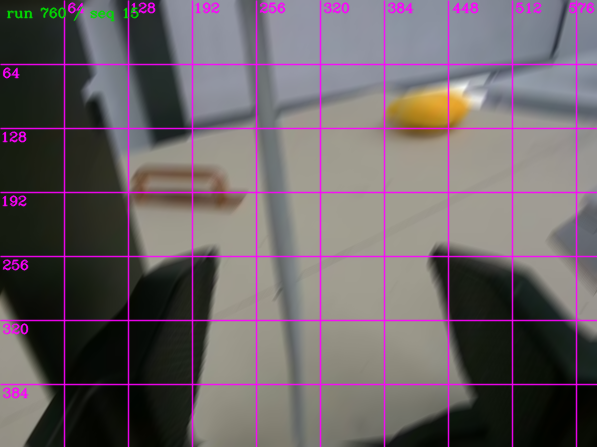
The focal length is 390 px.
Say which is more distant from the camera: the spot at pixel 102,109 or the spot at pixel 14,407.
spot at pixel 14,407
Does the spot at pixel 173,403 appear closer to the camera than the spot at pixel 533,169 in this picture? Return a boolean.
true
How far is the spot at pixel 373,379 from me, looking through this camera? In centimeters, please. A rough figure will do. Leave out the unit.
19
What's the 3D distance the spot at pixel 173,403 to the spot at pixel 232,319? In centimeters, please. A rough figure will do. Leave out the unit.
17
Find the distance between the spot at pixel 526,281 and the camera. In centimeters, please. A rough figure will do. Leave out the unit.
7
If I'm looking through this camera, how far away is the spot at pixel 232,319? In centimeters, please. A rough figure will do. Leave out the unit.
24
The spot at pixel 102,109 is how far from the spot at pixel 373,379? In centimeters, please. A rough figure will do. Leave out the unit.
17
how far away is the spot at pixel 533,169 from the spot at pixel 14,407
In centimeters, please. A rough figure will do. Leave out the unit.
47
